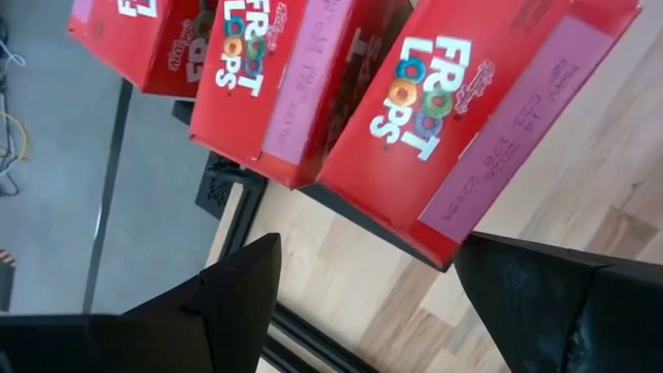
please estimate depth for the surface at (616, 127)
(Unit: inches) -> Roughly 11.2 in from the viewpoint.
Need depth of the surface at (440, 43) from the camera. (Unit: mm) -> About 80 mm.
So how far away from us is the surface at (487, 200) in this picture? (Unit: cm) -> Estimated at 8.2 cm.
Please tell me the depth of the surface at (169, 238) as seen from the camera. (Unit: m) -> Somewhere near 1.719 m.
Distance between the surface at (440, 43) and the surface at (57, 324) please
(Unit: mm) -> Best guess: 86 mm.
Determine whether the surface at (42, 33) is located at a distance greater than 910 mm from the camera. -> yes
